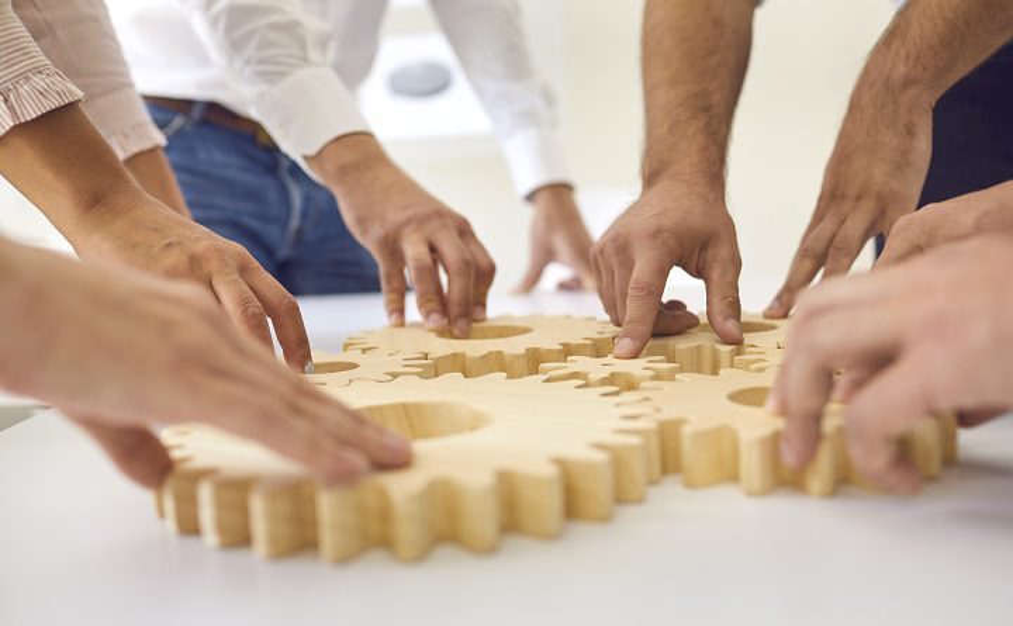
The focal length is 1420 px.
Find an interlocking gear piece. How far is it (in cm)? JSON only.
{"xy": [446, 476], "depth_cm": 68.1}
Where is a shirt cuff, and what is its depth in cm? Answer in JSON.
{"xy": [308, 111], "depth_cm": 130.1}
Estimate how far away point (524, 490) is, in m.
0.688
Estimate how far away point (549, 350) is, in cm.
101.6
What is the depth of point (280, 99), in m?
1.316
